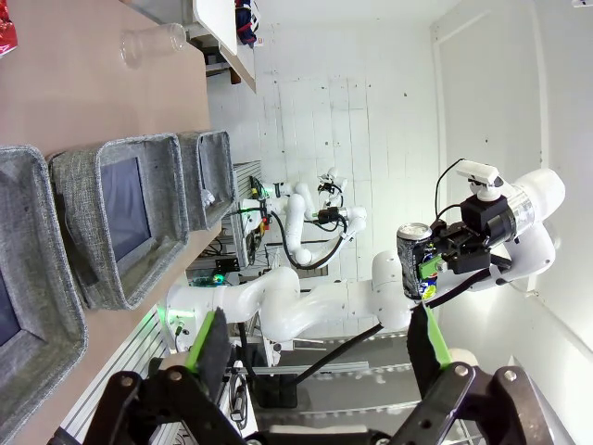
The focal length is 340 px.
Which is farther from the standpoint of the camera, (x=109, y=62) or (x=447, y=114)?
(x=447, y=114)

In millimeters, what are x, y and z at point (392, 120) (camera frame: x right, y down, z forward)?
(983, -1139, 3337)

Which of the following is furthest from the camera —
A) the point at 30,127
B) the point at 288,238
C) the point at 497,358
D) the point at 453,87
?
the point at 453,87

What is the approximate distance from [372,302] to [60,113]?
809mm

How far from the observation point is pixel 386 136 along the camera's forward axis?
3393 mm

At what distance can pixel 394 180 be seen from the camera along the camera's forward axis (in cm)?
352.6

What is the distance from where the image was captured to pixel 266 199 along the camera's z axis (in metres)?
2.049

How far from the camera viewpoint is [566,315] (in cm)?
152.0

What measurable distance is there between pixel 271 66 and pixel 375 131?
1.289m

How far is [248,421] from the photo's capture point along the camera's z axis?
1241 mm

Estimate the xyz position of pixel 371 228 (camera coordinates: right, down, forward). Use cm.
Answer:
(80.0, 0.5, 369.0)

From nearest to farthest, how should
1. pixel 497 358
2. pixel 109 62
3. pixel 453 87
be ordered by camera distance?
pixel 109 62 → pixel 497 358 → pixel 453 87

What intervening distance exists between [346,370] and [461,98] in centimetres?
319.7

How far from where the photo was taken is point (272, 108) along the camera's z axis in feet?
10.924

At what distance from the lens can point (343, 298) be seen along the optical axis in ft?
2.947

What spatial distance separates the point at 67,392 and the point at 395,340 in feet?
14.239

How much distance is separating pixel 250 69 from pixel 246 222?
142.9 centimetres

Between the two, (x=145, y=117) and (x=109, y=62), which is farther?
(x=145, y=117)

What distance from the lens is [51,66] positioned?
1.051 feet

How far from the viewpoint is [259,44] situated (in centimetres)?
311.7

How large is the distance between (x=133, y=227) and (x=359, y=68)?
10.633ft

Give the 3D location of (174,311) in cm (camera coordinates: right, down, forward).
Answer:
(-36.4, 24.5, 91.6)

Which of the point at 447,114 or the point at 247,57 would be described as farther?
the point at 447,114
